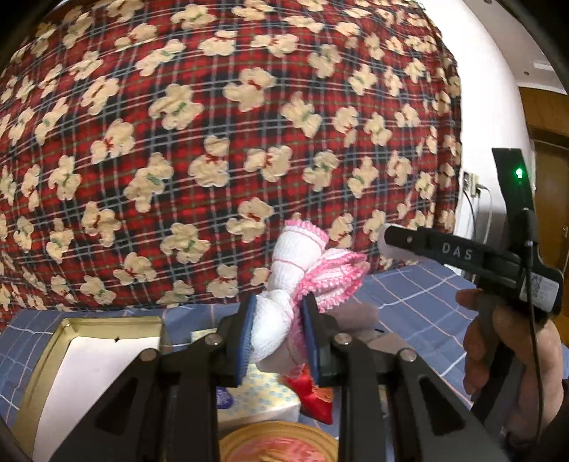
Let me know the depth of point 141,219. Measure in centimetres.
27.6
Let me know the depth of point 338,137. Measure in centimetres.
34.5
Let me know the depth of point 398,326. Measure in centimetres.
31.1
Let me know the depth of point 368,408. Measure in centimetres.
4.4
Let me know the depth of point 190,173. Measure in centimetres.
28.1
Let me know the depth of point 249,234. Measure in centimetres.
35.3
